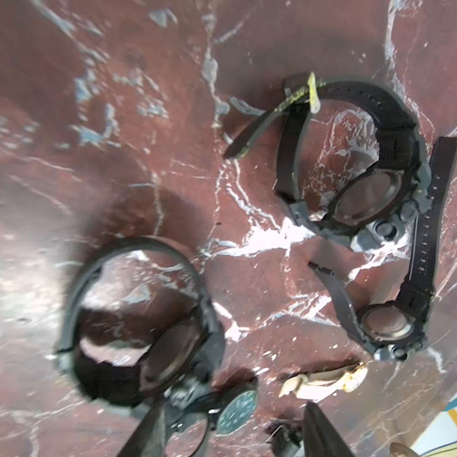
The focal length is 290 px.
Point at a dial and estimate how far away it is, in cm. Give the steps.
Pixel: (235, 414)
Edges: (216, 431), (256, 396)
Span in the image = sqrt((256 - 216)^2 + (431 - 396)^2) = 53 px
Real span ≈ 3.8 cm
Distance from the camera = focal length * real span / span in the image = 290 * 3.8 / 53 = 20.8 cm
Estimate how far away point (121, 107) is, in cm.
11.3
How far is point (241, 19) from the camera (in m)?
0.117
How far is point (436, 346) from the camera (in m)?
0.372
